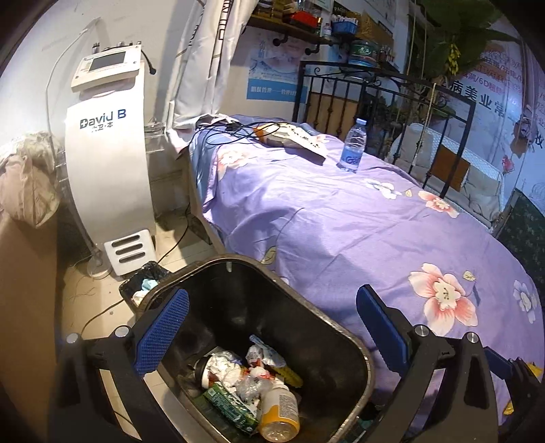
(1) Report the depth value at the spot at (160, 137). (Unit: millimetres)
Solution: 769 mm
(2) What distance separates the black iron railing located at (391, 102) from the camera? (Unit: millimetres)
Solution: 1844 mm
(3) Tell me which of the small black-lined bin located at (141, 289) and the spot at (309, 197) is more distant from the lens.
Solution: the small black-lined bin located at (141, 289)
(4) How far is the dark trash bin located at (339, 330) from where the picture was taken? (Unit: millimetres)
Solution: 238 mm
